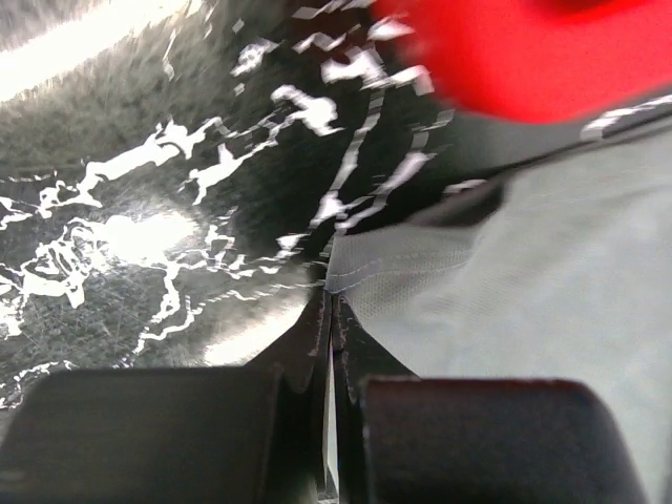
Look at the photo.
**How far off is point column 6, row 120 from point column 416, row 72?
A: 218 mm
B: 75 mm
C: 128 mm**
C: 128 mm

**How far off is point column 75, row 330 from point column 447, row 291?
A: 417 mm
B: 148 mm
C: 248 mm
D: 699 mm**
B: 148 mm

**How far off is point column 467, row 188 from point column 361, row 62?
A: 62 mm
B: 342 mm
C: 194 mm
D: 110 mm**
A: 62 mm

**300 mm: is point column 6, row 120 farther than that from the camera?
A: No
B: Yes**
A: No

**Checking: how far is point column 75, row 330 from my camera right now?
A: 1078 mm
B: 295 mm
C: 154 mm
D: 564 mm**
C: 154 mm

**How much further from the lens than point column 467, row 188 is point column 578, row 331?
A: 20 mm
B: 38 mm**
B: 38 mm

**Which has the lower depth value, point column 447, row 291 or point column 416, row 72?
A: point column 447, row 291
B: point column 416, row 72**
B: point column 416, row 72

